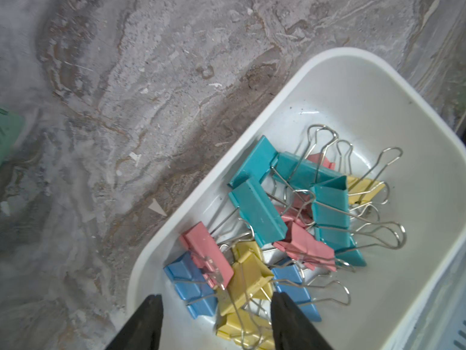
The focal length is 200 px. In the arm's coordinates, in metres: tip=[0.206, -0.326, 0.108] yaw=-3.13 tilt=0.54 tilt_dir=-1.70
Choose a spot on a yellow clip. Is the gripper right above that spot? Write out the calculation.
Yellow clip: pixel (250, 270)
Going straight down, the gripper lands at: (209, 256)
Error right in the image ≈ 0.035 m
Error up in the image ≈ -0.013 m
Image right, in the arm's axes = (cos(yaw), sin(yaw)) = (cos(-3.13), sin(-3.13)) = (-1.000, -0.012)
Image up, in the arm's axes = (-sin(yaw), cos(yaw)) = (0.012, -1.000)
Move = error right × image right + error up × image up = 0.035 × (-1.000, -0.012) + (-0.013) × (0.012, -1.000) = (-0.035, 0.013) m
New position = tip + move = (0.206, -0.326) + (-0.035, 0.013) = (0.171, -0.313) m
Length of the move = √((-0.035)² + 0.013²) = 0.037 m
Lined up (within 0.02 m)? 0.037 ≥ 0.02, so no
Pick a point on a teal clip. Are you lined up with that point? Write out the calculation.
Teal clip: pixel (248, 197)
Going straight down, the gripper lands at: (209, 256)
Error right in the image ≈ 0.031 m
Error up in the image ≈ 0.045 m
Image right, in the arm's axes = (cos(yaw), sin(yaw)) = (cos(-3.13), sin(-3.13)) = (-1.000, -0.012)
Image up, in the arm's axes = (-sin(yaw), cos(yaw)) = (0.012, -1.000)
Move = error right × image right + error up × image up = 0.031 × (-1.000, -0.012) + 0.045 × (0.012, -1.000) = (-0.030, -0.045) m
New position = tip + move = (0.206, -0.326) + (-0.030, -0.045) = (0.176, -0.371) m
Length of the move = √((-0.030)² + (-0.045)²) = 0.054 m
Lined up (within 0.02 m)? 0.054 ≥ 0.02, so no
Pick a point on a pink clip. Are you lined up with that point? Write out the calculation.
Pink clip: pixel (196, 239)
Going straight down, the gripper lands at: (209, 256)
Error right in the image ≈ -0.011 m
Error up in the image ≈ 0.013 m
Image right, in the arm's axes = (cos(yaw), sin(yaw)) = (cos(-3.13), sin(-3.13)) = (-1.000, -0.012)
Image up, in the arm's axes = (-sin(yaw), cos(yaw)) = (0.012, -1.000)
Move = error right × image right + error up × image up = -0.011 × (-1.000, -0.012) + 0.013 × (0.012, -1.000) = (0.011, -0.013) m
New position = tip + move = (0.206, -0.326) + (0.011, -0.013) = (0.217, -0.339) m
Length of the move = √(0.011² + (-0.013)²) = 0.017 m
Lined up (within 0.02 m)? 0.017 < 0.02, so yes
